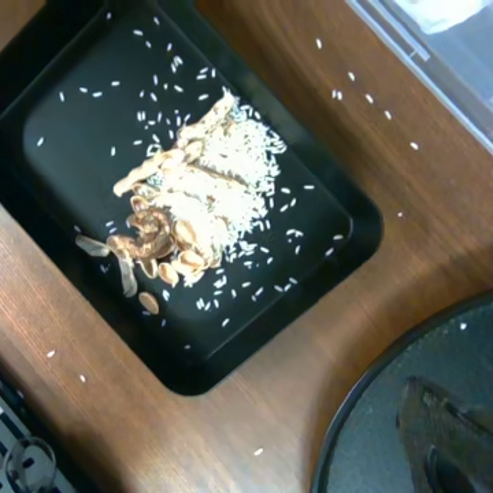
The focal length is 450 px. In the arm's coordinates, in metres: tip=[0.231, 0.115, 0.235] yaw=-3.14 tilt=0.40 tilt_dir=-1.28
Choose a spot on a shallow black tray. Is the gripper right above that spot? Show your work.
Shallow black tray: at (8, 96)
Where the gripper would land: (223, 269)
Gap right in the picture ≈ -0.165 m
Gap up in the picture ≈ 0.129 m
Picture right, in the arm's axes = (cos(yaw), sin(yaw)) = (cos(-3.14), sin(-3.14)) = (-1.000, -0.002)
Picture up, in the arm's axes = (-sin(yaw), cos(yaw)) = (0.002, -1.000)
Move = gap right × picture right + gap up × picture up = -0.165 × (-1.000, -0.002) + 0.129 × (0.002, -1.000) = (0.165, -0.129) m
Goal = tip + move = (0.231, 0.115) + (0.165, -0.129) = (0.396, -0.014) m
Distance to move = √(0.165² + (-0.129)²) = 0.209 m
Lined up (within 0.02 m)? 0.209 ≥ 0.02, so no
